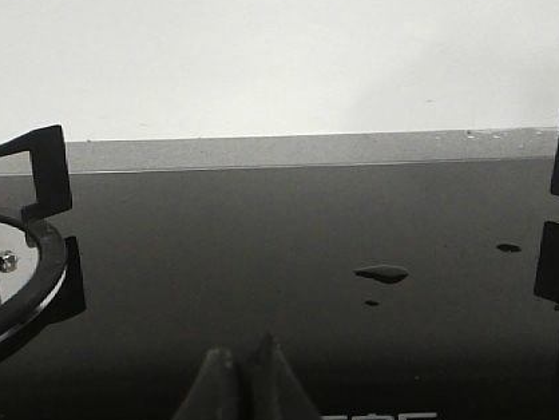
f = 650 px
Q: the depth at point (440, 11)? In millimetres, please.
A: 538 millimetres.
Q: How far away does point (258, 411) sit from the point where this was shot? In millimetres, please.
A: 89 millimetres.
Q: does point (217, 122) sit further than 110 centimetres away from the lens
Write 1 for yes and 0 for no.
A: 0
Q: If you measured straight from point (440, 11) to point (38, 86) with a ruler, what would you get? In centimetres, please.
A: 33.2 centimetres.
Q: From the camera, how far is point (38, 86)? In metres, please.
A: 0.528 metres.
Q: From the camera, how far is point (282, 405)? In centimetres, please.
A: 8.6 centimetres.
